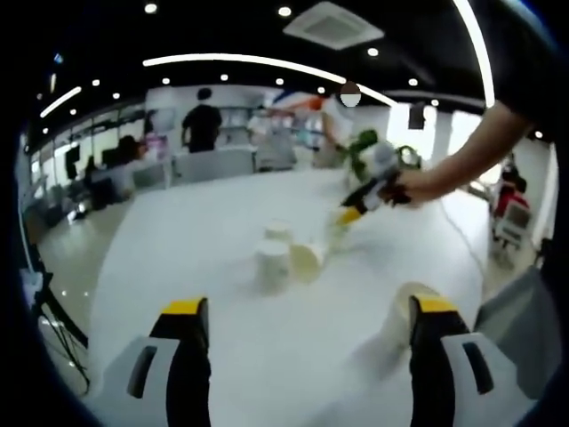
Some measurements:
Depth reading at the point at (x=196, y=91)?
Maybe 132.9 inches.
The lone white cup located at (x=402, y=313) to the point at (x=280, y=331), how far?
~6.7 inches
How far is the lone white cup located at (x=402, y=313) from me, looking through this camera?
That's 6.8 inches.
